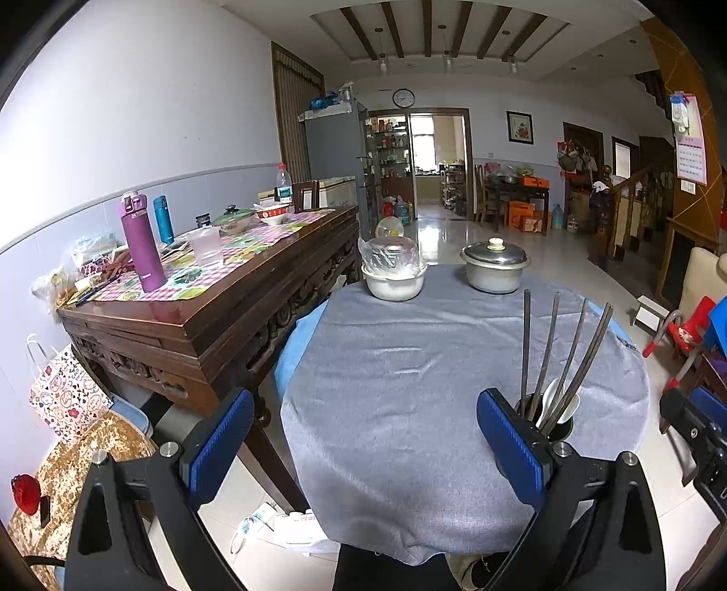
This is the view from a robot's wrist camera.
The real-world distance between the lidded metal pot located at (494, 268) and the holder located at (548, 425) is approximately 521 mm.
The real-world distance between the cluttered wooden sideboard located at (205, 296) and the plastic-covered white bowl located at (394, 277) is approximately 453 mm.
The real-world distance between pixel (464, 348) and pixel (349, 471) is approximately 341 mm.
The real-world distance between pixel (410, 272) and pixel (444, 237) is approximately 3165 mm.
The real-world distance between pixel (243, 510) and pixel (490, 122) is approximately 5453 mm.
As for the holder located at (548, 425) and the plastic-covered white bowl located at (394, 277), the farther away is the plastic-covered white bowl.
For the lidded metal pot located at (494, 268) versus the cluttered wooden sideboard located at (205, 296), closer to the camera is the cluttered wooden sideboard.
